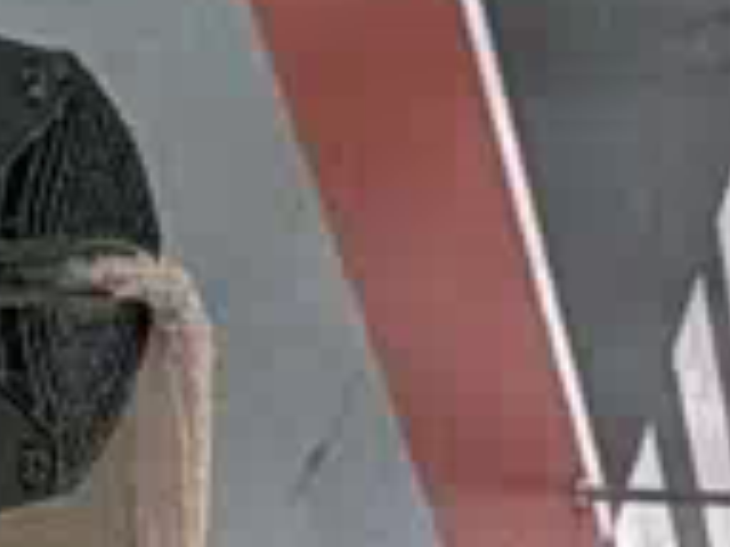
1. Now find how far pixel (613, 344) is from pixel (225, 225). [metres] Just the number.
2.13
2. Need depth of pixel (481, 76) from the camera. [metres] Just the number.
3.08
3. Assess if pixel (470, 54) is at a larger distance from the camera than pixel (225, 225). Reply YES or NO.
YES
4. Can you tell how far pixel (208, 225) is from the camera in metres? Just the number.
2.07
